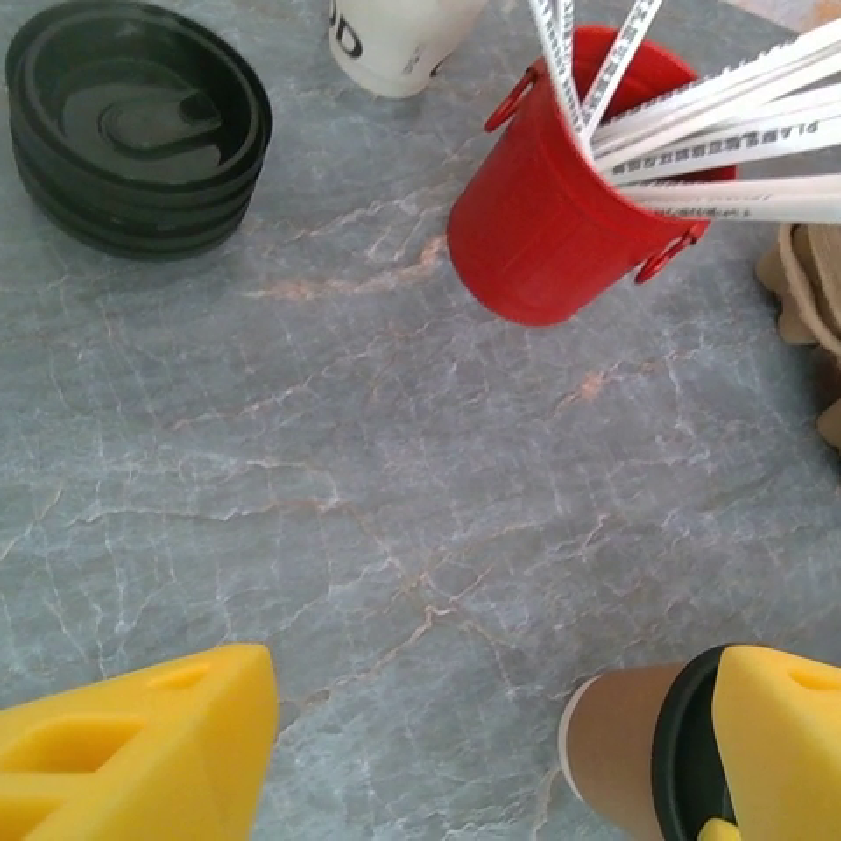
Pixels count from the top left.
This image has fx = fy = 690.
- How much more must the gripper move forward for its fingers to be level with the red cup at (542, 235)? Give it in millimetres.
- 246 millimetres
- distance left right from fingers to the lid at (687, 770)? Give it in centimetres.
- 6.6 centimetres right
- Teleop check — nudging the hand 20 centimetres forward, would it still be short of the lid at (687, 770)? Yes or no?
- no
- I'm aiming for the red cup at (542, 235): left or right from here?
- right
